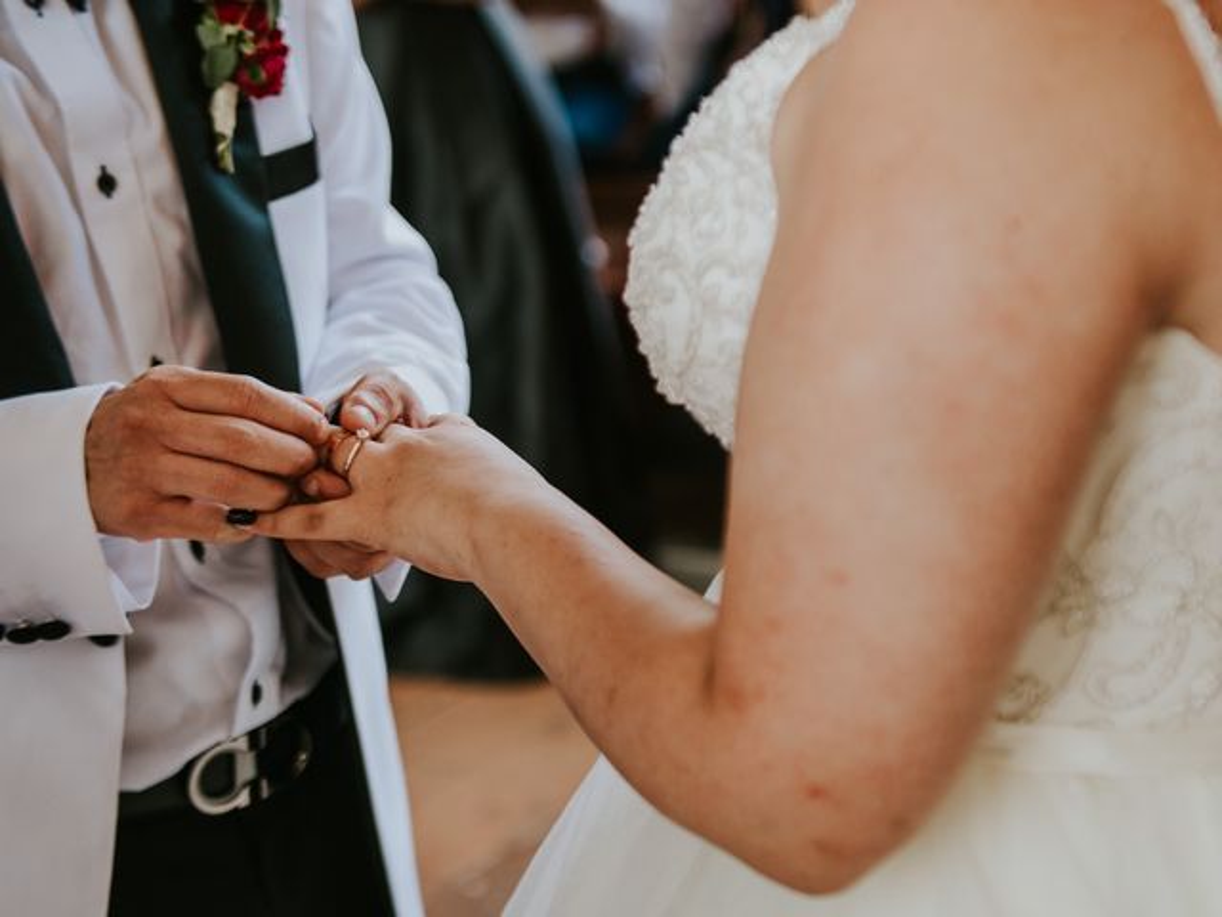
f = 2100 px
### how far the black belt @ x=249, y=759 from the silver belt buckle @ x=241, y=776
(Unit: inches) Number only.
0.4

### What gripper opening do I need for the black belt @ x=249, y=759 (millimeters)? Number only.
40

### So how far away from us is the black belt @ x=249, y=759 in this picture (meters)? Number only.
1.278

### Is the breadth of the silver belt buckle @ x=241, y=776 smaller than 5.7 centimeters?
Yes.

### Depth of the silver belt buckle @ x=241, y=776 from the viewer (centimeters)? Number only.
127.7

